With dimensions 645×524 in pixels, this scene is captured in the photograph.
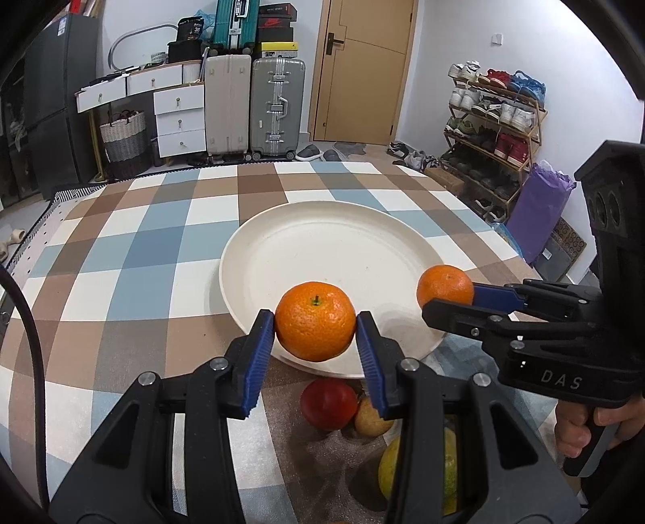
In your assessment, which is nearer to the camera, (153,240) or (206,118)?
(153,240)

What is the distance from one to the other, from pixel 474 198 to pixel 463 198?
9.6 centimetres

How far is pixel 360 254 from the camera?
287mm

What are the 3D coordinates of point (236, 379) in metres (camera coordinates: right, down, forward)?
(-0.026, 0.042, 0.072)

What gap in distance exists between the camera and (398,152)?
246.0cm

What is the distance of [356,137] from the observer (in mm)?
2627

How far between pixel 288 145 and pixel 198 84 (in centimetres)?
88.3

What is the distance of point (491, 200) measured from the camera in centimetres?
149.2

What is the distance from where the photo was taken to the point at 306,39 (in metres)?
1.735

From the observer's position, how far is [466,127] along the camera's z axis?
1559mm

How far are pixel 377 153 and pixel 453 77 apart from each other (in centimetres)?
116.0

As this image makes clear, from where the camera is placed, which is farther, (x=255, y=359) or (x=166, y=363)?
(x=166, y=363)

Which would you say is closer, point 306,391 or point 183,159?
point 306,391

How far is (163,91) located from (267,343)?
202.3 centimetres

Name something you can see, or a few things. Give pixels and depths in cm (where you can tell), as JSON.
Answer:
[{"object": "checkered tablecloth", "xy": [141, 250], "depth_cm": 26.2}, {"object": "large cream plate", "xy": [323, 250], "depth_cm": 28.4}, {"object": "red fruit", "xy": [329, 403], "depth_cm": 14.0}, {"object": "small brown fruit", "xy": [371, 419], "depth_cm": 13.7}, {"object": "yellow-green fruit", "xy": [449, 469]}]

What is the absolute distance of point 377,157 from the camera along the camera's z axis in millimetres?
2292

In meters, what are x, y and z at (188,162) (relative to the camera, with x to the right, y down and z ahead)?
(-1.093, -0.777, 1.826)

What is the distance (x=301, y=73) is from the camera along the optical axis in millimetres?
1424
